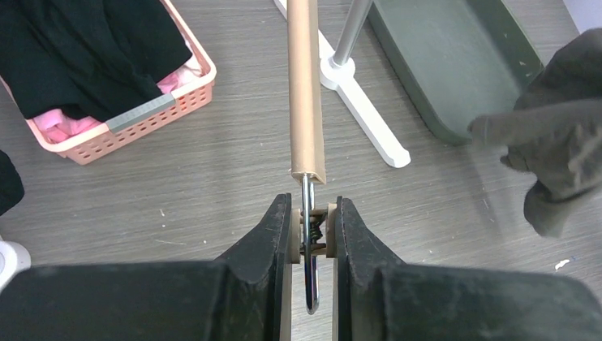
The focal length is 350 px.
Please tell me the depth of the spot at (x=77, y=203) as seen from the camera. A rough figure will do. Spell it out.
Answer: Forty-five centimetres
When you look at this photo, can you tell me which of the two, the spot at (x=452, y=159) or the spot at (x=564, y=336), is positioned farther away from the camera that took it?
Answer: The spot at (x=452, y=159)
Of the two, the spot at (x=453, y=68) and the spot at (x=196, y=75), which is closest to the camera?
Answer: The spot at (x=196, y=75)
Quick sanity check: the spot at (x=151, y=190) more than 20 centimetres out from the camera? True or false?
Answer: True
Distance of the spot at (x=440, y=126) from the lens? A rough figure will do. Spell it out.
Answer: Fifty-two centimetres
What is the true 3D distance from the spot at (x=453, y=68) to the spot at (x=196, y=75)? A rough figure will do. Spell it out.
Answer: Forty-five centimetres
